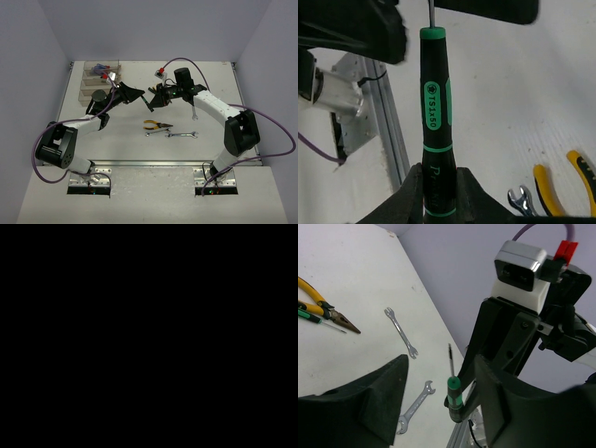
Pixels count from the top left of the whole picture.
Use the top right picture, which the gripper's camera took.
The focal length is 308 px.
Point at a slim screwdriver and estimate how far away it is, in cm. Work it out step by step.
Position in the image: (432, 111)
Edges: (420, 84), (449, 84)
Apparent size = 449 − 420 = 29 px
Real size ≈ 1.2 cm
Distance from the camera = focal length × real size ÷ apparent size = 308 × 1.2 ÷ 29 = 12.7 cm
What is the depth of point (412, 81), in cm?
47.3
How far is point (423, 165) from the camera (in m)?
0.136
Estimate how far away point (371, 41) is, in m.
0.103
